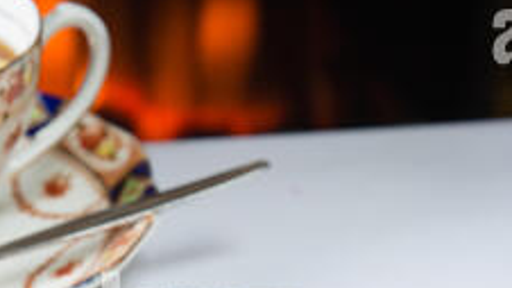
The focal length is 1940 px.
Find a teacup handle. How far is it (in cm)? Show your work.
Pixel: (84, 91)
Opposite edges: (14, 173), (94, 14)
Apparent size = sqrt((94 - 14)^2 + (173 - 14)^2) = 178 px
Actual size ≈ 5.7 cm
Distance from the camera = focal length * actual size / apparent size = 1940 * 5.7 / 178 = 62.1 cm
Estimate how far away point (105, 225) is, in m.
0.593
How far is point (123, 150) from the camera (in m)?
0.646
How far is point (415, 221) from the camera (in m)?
0.655
